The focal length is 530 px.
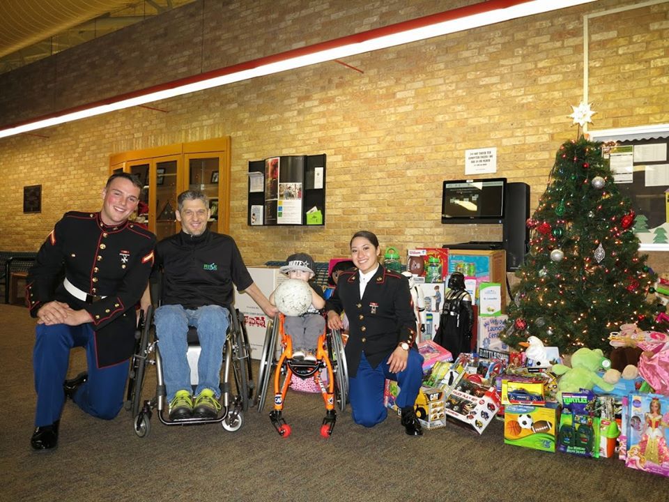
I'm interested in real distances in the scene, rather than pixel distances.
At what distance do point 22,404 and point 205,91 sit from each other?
5.45 meters

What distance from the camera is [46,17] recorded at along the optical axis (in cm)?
708

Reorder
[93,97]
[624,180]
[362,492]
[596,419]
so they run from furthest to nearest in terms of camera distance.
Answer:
[93,97] > [624,180] > [596,419] > [362,492]

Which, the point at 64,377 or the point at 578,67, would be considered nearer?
the point at 64,377

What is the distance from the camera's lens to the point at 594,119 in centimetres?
486

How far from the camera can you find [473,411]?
3143mm

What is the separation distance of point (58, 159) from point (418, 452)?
31.9 ft

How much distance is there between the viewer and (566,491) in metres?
2.35

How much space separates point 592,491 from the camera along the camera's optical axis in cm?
235

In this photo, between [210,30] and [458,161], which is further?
[210,30]

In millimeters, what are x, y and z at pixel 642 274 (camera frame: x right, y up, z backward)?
(2291, -174, -3947)

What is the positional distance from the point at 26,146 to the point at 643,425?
11747 millimetres

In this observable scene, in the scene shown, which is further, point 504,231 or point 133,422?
point 504,231

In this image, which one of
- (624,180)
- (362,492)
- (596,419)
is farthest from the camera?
(624,180)

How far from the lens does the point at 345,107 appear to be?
640 cm

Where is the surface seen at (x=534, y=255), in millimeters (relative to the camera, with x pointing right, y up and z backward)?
(1600, -36, -4234)

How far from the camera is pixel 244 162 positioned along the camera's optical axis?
291 inches

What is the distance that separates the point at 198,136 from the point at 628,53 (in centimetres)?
560

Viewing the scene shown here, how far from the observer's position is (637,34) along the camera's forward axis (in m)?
4.66

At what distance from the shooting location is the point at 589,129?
4.88m

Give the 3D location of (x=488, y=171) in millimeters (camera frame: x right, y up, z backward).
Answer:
(1563, 804, -5391)

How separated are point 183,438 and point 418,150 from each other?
400 centimetres

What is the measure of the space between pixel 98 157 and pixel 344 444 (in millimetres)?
8225
